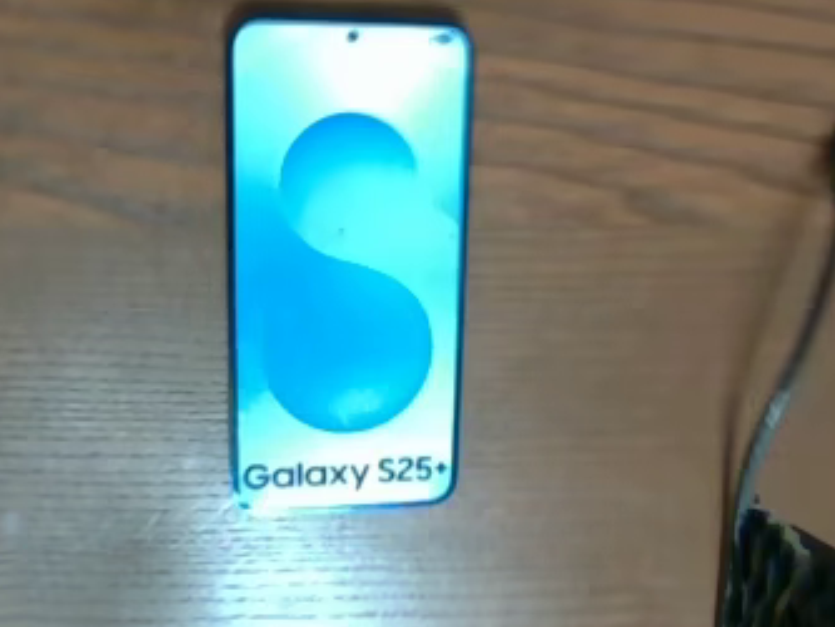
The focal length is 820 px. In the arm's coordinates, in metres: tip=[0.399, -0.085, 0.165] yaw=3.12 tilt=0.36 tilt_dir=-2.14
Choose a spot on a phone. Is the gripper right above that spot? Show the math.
Phone: at (352, 81)
Going straight down, the gripper lands at: (250, 311)
Error right in the picture: about 0.031 m
Error up in the picture: about 0.070 m
Picture right, in the arm's axes = (cos(yaw), sin(yaw)) = (cos(3.12), sin(3.12)) = (-1.000, 0.022)
Picture up, in the arm's axes = (-sin(yaw), cos(yaw)) = (-0.022, -1.000)
Move = error right * picture right + error up * picture up = 0.031 * (-1.000, 0.022) + 0.070 * (-0.022, -1.000) = (-0.033, -0.069) m
Target = tip + move = (0.399, -0.085) + (-0.033, -0.069) = (0.366, -0.154) m
Length of the move = sqrt((-0.033)^2 + (-0.069)^2) = 0.076 m
Lined up (within 0.02 m)? 0.076 >= 0.02, so no
